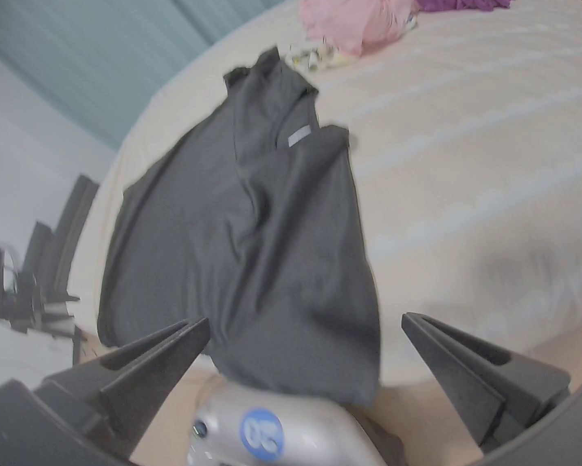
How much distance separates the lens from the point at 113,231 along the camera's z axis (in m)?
0.445

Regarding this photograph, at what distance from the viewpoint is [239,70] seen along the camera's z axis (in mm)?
364

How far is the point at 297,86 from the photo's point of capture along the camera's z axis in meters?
0.258

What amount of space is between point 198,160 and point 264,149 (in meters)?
0.154

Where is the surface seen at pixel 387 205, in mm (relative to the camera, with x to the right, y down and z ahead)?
(78, -21, 158)

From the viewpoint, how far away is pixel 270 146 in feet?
0.817

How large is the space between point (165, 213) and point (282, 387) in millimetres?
315

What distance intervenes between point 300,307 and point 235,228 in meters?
0.113

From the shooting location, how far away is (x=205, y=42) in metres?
1.104

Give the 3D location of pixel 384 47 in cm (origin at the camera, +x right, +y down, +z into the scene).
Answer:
(13.9, -27.2, 22.6)

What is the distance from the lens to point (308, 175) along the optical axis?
19.7 centimetres

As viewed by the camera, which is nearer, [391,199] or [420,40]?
[391,199]

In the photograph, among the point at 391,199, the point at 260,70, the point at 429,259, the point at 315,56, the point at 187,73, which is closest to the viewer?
the point at 429,259

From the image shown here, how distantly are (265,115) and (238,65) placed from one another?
14.56 inches

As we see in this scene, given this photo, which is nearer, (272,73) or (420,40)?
(420,40)

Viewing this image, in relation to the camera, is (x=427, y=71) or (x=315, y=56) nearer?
(x=427, y=71)

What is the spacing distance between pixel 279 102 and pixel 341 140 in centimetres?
15.1

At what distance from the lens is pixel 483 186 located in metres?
0.121

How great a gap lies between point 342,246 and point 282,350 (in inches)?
3.68

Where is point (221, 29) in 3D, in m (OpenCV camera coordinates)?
(-0.508, -1.398, 1.040)

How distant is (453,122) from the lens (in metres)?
0.147

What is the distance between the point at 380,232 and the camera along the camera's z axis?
154 millimetres

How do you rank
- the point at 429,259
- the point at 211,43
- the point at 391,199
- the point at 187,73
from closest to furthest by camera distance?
the point at 429,259, the point at 391,199, the point at 187,73, the point at 211,43
